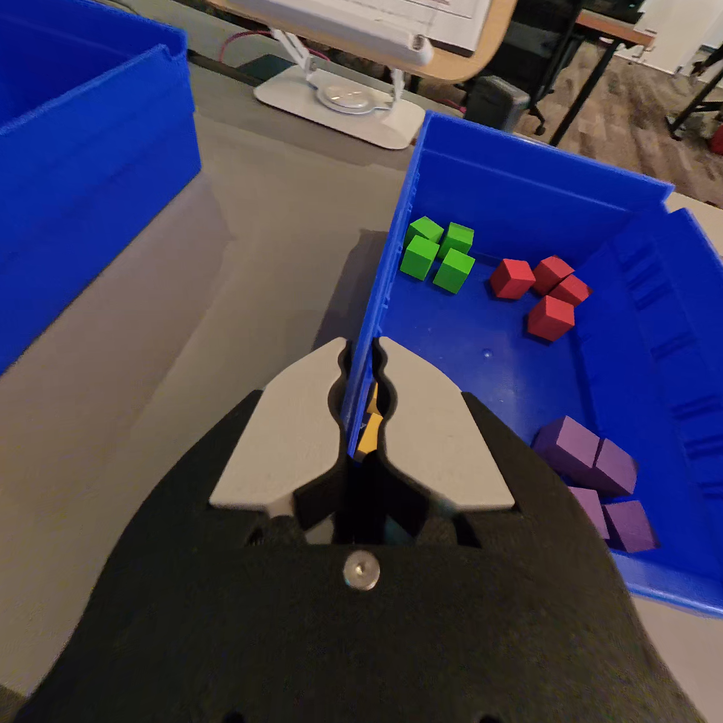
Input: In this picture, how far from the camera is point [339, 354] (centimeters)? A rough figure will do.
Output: 11 centimeters
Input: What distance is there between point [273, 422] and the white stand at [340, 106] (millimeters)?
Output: 513 millimeters
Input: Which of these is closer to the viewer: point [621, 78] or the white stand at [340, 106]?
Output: the white stand at [340, 106]
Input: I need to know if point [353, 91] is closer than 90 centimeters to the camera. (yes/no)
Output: yes
